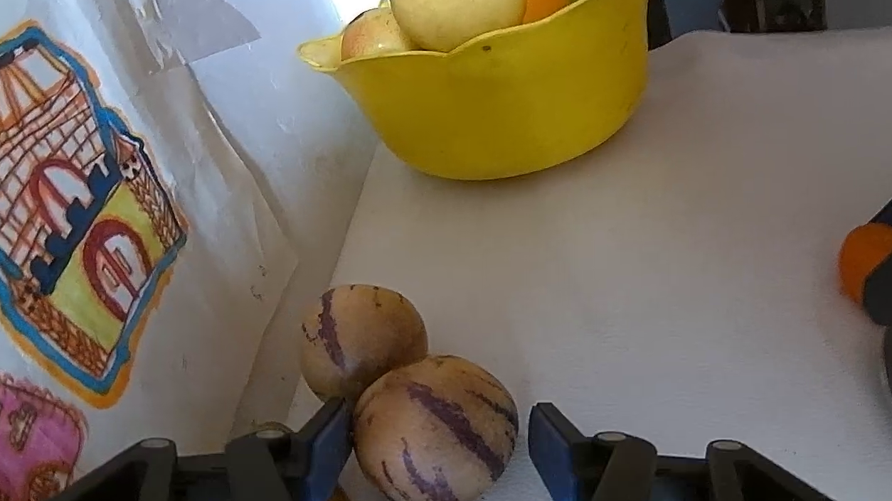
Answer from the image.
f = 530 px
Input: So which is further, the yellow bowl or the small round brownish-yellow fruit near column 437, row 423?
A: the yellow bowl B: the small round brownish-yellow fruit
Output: A
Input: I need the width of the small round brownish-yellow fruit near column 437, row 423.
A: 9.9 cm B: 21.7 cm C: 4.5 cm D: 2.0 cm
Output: C
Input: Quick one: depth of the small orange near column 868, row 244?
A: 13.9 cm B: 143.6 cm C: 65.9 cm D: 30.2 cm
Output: A
